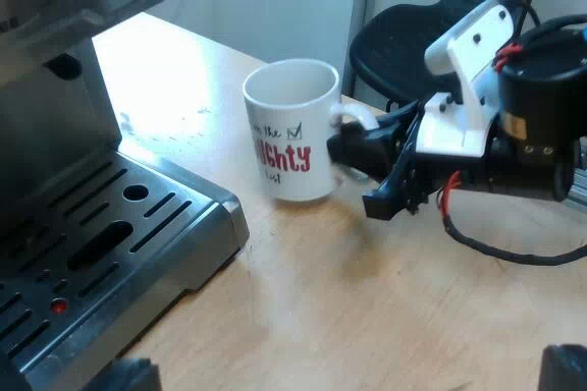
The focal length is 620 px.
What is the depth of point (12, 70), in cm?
27.3
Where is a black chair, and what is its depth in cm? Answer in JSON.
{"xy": [408, 41], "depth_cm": 113.1}
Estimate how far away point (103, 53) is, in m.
0.706
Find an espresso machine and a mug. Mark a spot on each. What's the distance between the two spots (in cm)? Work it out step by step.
Espresso machine: pixel (61, 112), depth ~ 45.3 cm
Mug: pixel (290, 127), depth ~ 48.7 cm
Gap across the image ~ 16.4 cm
Depth gap = 48.7 - 45.3 = 3.4 cm
Total distance = sqrt(gap across the image**2 + depth gap**2) = sqrt(16.4**2 + 3.4**2) = 16.7 cm
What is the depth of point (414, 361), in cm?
47.0
